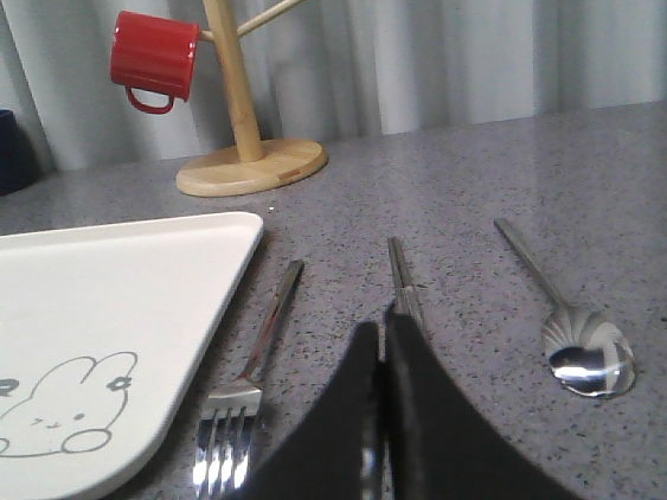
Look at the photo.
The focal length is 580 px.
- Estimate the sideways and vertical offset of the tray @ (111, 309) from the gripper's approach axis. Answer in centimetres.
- 16.3 cm to the left, 11.4 cm down.
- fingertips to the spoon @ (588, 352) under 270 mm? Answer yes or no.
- Yes.
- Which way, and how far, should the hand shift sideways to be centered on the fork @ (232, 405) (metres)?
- 0.064 m to the left.
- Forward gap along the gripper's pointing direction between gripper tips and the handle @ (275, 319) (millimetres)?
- 181 mm.
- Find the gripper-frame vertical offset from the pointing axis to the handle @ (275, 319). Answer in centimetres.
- 10.3 cm down.
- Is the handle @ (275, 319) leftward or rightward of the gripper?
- Left.
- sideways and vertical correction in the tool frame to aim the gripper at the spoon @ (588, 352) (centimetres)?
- 8.9 cm to the right, 8.1 cm down.
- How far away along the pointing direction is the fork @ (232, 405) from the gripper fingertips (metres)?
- 0.102 m.
